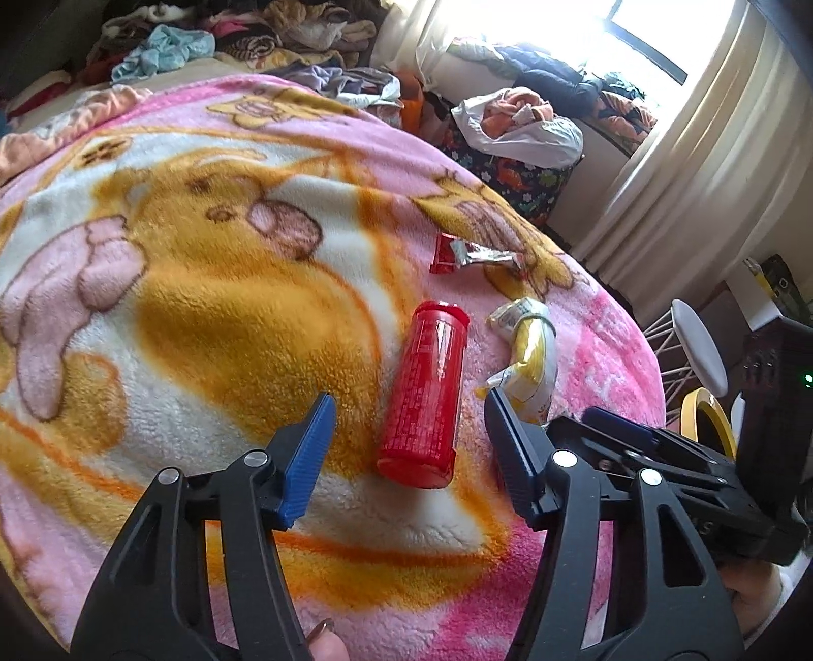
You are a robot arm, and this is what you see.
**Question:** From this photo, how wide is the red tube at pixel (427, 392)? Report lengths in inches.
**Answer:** I'd say 1.2 inches.

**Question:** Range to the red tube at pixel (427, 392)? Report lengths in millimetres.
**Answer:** Around 128 millimetres.

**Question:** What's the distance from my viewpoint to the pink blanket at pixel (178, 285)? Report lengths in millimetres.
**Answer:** The camera is 138 millimetres from the pink blanket at pixel (178, 285).

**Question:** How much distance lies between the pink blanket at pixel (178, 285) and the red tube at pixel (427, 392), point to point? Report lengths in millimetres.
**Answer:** 143 millimetres or so.

